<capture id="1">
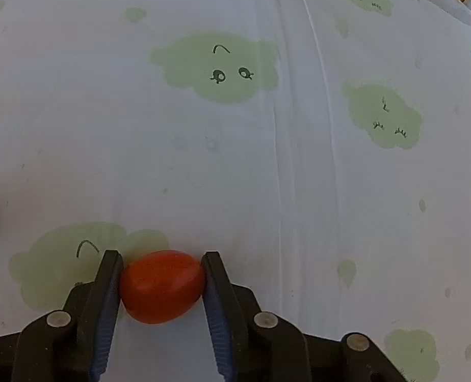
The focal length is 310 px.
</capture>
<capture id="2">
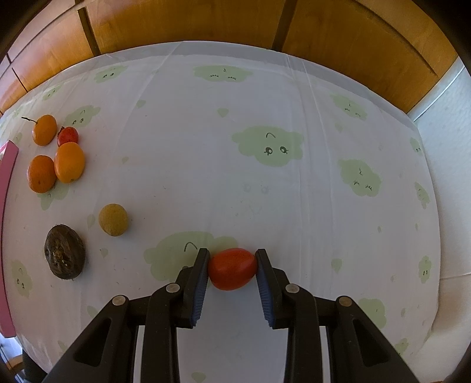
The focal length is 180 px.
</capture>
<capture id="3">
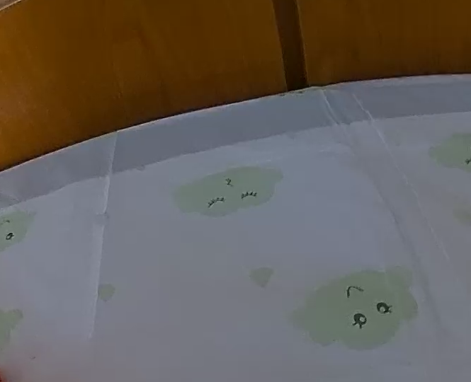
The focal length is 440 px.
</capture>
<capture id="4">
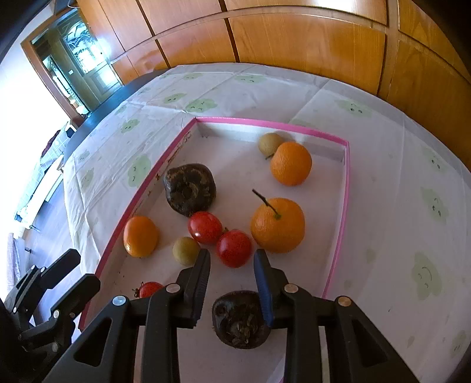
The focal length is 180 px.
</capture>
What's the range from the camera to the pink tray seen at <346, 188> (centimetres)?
About 12.4 cm
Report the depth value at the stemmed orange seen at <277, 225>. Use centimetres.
About 11.7 cm
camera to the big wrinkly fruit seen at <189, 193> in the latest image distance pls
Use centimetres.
About 15.5 cm
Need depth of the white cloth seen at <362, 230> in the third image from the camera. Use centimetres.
About 24.7 cm
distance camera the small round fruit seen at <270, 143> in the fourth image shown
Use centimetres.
About 16.9 cm
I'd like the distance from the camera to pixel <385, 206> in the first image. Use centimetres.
About 16.1 cm
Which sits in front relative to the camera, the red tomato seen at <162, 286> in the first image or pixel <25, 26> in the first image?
The red tomato seen at <162, 286> in the first image
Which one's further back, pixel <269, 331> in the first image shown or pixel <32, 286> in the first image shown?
Pixel <32, 286> in the first image shown
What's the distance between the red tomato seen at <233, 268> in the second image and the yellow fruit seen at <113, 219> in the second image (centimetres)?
About 8.8 cm
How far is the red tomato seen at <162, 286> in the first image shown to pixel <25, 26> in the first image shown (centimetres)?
About 15.3 cm
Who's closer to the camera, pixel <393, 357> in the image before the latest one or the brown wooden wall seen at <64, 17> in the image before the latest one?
Pixel <393, 357> in the image before the latest one
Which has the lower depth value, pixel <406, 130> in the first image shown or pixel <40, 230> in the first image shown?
Pixel <40, 230> in the first image shown
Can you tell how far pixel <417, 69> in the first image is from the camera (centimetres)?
About 20.4 cm
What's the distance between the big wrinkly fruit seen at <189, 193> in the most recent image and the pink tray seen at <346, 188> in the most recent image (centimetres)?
About 13.3 cm
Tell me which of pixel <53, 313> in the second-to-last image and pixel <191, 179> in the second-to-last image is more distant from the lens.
Pixel <191, 179> in the second-to-last image
